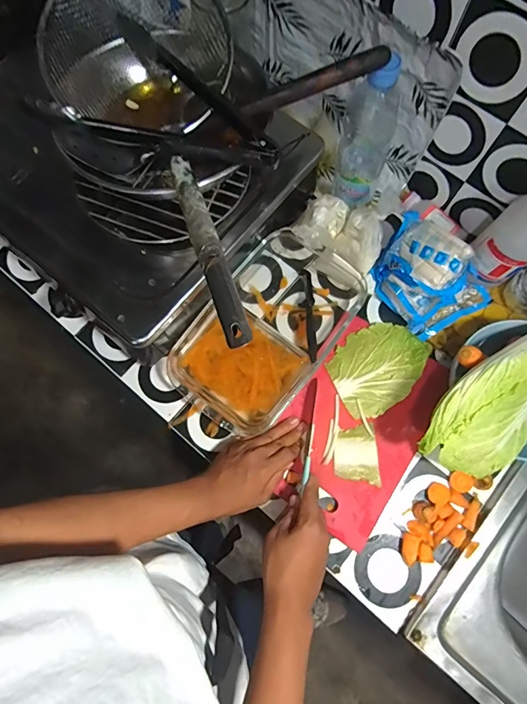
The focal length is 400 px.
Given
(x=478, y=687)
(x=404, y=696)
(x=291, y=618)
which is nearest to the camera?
(x=291, y=618)

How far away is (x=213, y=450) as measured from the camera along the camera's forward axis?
0.56 m

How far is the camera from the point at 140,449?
136.7cm

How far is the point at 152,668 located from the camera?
0.972ft

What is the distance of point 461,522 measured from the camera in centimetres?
52.3

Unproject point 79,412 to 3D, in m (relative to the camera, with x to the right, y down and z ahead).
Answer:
(-0.653, 0.215, 1.409)

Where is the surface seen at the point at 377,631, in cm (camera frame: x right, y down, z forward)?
(34.7, 85.0, 120.5)

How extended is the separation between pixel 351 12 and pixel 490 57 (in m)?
0.17

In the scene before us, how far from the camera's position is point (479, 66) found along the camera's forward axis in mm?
430

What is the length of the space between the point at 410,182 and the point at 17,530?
0.67 metres

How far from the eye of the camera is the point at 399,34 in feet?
1.45

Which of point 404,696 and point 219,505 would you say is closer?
point 219,505

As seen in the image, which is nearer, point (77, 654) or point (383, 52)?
point (77, 654)

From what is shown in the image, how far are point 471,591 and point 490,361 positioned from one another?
11.80 inches

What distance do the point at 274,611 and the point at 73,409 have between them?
122.6cm

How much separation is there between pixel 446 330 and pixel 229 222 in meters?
0.35

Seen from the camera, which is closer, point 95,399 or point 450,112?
point 450,112

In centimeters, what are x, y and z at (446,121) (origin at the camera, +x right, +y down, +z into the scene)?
(23.2, -29.2, 50.3)

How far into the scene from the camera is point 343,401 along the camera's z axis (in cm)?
56.7

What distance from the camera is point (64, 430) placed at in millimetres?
1397

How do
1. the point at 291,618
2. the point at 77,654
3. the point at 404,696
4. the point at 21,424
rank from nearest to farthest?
the point at 77,654, the point at 291,618, the point at 404,696, the point at 21,424

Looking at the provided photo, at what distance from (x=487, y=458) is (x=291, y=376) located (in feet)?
0.86

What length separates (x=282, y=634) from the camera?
1.255ft
